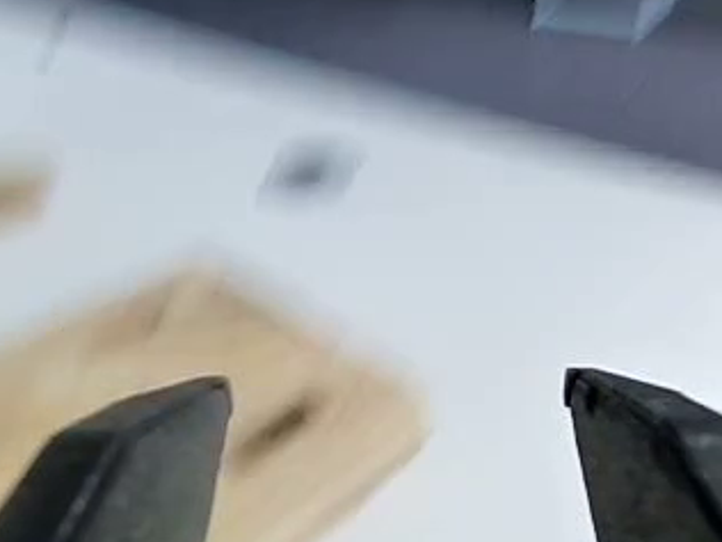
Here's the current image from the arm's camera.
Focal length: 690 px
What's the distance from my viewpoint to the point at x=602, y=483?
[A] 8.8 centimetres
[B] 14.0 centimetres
[A]
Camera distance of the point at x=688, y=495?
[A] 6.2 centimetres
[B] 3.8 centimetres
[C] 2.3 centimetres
[A]
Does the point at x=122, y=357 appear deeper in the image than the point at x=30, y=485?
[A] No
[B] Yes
[B]
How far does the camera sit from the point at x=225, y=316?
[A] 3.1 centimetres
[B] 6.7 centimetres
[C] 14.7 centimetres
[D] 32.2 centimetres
[D]
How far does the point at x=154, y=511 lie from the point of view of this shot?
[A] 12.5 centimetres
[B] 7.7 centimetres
[B]
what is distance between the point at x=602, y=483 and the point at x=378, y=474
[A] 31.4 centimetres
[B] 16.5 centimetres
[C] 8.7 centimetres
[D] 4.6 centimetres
[B]
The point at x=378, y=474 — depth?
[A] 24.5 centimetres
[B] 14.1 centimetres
[A]
